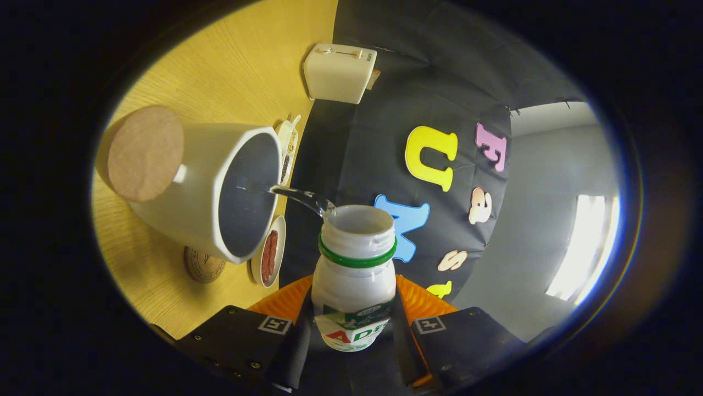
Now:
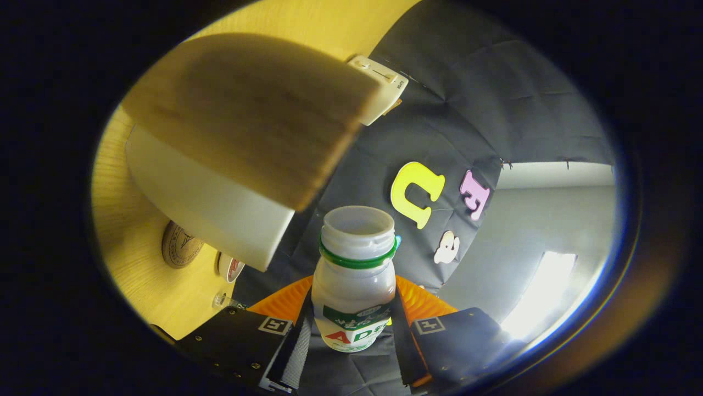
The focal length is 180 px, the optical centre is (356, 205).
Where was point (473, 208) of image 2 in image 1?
[495, 159]
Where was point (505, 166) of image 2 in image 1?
[513, 113]
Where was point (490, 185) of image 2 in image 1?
[505, 134]
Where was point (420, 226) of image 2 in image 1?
[446, 189]
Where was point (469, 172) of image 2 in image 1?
[479, 125]
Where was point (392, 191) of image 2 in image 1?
[407, 159]
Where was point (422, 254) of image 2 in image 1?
[456, 217]
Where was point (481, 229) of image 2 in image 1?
[509, 180]
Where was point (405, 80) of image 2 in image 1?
[373, 52]
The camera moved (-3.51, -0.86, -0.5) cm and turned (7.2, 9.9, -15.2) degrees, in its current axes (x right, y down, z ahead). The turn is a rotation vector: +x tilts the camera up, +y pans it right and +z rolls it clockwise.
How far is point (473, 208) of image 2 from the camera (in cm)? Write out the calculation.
Same point in image 1: (495, 159)
Lens distortion: too large to triangulate
Depth ≈ 121.5 cm
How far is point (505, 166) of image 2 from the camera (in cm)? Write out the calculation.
Same point in image 1: (513, 113)
Lens distortion: too large to triangulate
Depth ≈ 141.2 cm
